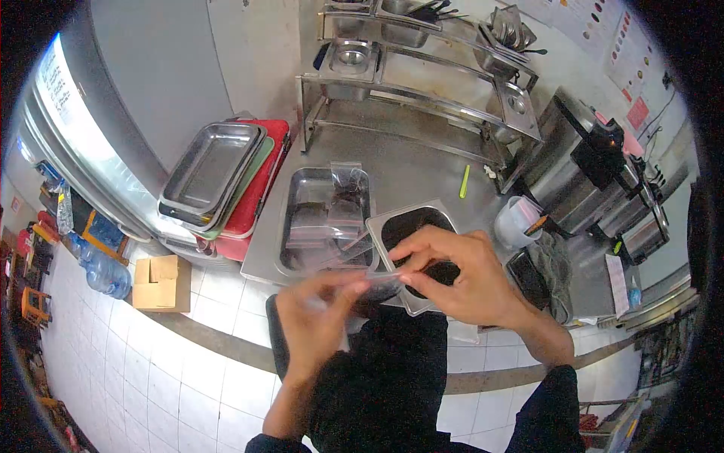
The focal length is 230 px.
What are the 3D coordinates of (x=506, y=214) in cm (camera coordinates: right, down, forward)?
(37.6, -4.8, 47.8)

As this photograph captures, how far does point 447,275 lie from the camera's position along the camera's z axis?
199mm

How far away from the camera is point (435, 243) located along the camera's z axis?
180 millimetres

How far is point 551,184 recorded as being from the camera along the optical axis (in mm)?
485

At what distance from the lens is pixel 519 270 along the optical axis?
461mm

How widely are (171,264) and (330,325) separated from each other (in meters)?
1.360

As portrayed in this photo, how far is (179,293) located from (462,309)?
1597 millimetres

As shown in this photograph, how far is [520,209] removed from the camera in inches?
18.30

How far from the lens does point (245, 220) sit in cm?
50.0

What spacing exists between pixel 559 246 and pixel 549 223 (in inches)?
3.09

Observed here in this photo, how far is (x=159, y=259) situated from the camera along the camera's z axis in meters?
1.039

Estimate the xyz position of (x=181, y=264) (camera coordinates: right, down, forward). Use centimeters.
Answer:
(-108.6, 18.8, 115.6)

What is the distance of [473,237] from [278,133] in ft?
1.857

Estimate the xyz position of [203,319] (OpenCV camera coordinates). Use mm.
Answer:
(-918, 524, 1130)

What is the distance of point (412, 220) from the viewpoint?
40.4 centimetres

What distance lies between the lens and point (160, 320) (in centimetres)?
113.8

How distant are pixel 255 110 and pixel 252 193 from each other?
428 millimetres
